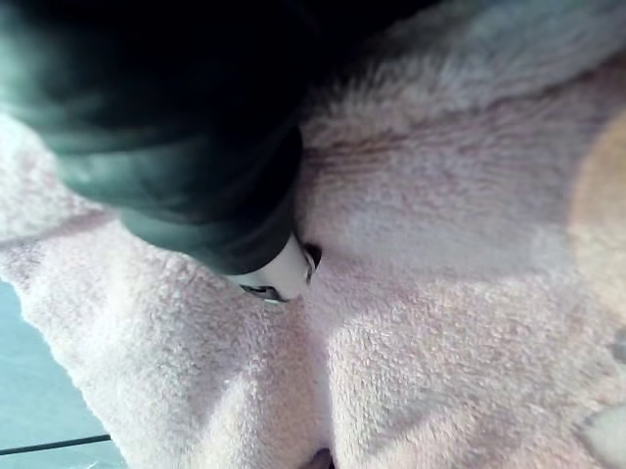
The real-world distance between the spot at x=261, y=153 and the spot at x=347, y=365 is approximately 82 millimetres.
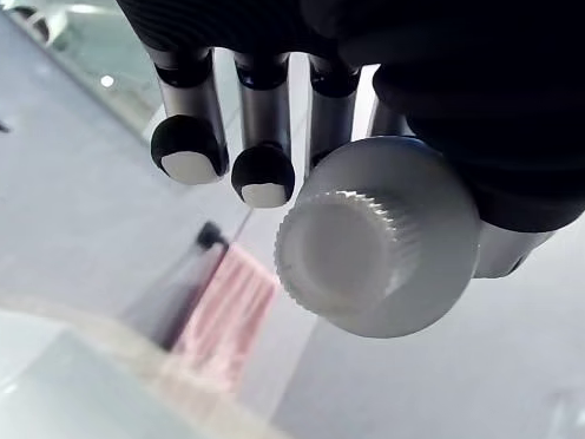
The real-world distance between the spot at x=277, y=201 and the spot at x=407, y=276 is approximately 74 millimetres.
